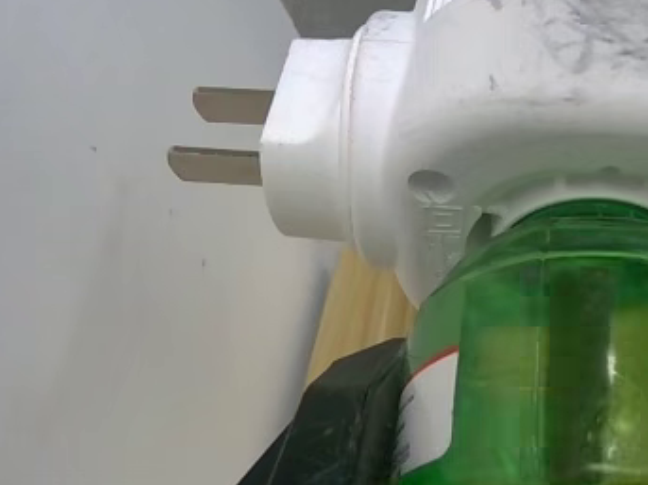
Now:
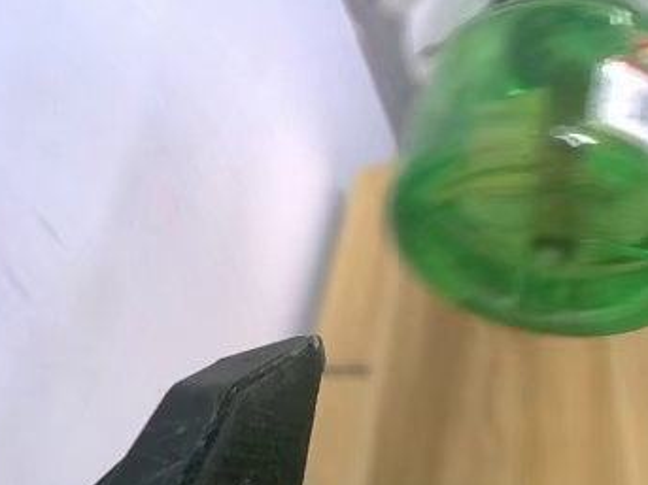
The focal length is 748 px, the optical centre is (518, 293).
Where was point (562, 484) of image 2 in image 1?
out of view
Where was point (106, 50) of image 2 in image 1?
[44, 119]
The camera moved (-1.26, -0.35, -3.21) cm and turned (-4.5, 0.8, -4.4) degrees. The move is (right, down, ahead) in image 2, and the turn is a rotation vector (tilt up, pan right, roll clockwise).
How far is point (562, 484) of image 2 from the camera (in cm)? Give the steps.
Match in image 1: out of view, so can't triangulate
Depth ≈ 36.6 cm
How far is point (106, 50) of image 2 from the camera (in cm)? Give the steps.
Match in image 1: (44, 119)
Lens distortion: small
Corrected for the turn = (44, 119) rotated by (4.5, -0.8, 4.4) degrees = (35, 16)
Disparity in x = 35 - 106 = -71 px
Pixels from centre = 35 - 518 = -483 px
Depth = (focal length × move right - pixels from centre × move ahead) / disparity = (748 × (-1.26) - (-483) × (-3.21)) / (-71) = (-942.48 - 1550.43) / (-71) = -2492.91 / (-71) = 35.1 cm
